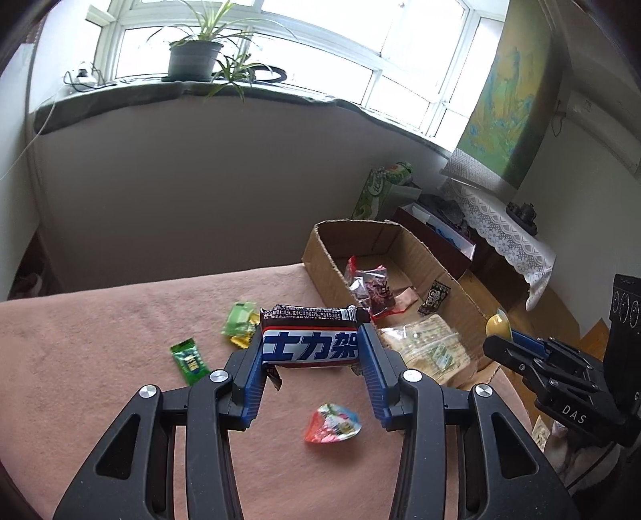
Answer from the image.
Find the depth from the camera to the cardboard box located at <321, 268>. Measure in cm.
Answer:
28.2cm
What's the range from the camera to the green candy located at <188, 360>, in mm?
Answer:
186mm
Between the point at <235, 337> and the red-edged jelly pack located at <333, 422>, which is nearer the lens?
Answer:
the red-edged jelly pack located at <333, 422>
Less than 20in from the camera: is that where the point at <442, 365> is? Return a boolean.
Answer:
true
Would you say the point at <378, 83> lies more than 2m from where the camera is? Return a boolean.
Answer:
false
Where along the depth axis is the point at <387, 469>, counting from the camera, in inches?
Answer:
6.3in
